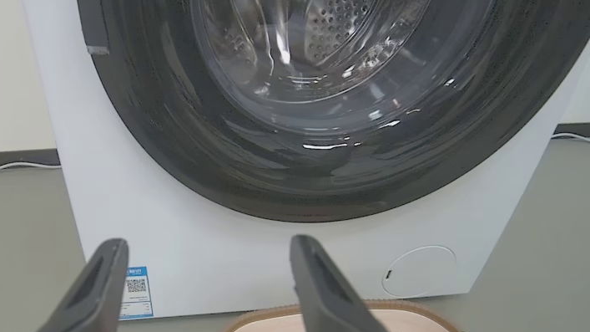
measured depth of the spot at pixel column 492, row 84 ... 0.49 m
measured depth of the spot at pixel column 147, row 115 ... 0.39 m
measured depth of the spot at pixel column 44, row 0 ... 0.34 m
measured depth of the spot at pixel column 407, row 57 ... 0.49 m
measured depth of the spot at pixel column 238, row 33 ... 0.42 m
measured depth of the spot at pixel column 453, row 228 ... 0.60 m
